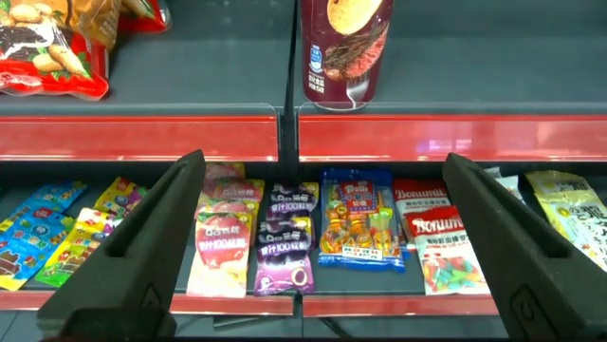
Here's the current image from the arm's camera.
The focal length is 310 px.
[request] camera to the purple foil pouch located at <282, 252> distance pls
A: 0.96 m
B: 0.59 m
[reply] B
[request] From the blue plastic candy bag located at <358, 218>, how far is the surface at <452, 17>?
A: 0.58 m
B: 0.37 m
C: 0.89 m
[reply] B
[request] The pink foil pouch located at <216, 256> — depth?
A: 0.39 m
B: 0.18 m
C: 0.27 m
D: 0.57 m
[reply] D
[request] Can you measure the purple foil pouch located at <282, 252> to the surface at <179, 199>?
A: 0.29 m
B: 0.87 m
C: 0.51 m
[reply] C
